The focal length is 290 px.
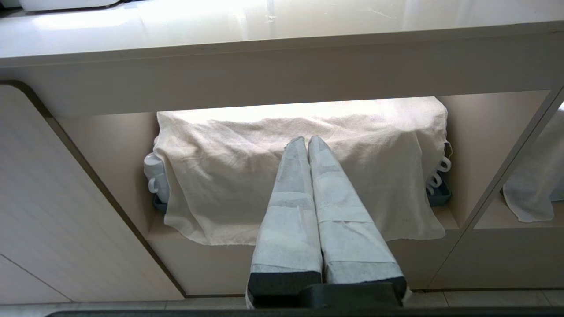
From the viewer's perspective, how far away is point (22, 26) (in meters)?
0.510

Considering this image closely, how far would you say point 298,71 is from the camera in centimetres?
41.6

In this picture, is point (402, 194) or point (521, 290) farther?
point (521, 290)

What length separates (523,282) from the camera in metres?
0.924

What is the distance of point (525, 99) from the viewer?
48.8cm

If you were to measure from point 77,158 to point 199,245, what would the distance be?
0.367m

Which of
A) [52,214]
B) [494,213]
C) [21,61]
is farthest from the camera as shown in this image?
[494,213]

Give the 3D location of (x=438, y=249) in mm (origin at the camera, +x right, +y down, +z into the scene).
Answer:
(429, 240, 785)

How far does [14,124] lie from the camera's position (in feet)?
1.551

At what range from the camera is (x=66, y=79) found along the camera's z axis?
1.406ft

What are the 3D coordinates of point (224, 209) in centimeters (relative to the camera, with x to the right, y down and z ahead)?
(-15.2, 12.3, 75.7)

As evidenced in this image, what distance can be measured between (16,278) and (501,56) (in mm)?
1345

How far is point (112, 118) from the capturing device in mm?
625

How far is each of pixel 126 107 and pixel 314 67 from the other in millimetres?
304

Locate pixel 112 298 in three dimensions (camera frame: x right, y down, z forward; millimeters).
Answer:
(-595, 479, 1004)

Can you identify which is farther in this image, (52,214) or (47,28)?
(52,214)

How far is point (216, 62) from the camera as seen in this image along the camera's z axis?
405 millimetres

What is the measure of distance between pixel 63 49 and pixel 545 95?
28.78 inches

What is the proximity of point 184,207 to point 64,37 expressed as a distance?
1.468ft

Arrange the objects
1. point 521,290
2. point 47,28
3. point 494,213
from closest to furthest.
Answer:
point 47,28 → point 494,213 → point 521,290

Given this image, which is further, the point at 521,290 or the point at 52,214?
the point at 521,290

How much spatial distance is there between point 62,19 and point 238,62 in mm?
382

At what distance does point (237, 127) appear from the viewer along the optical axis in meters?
0.738
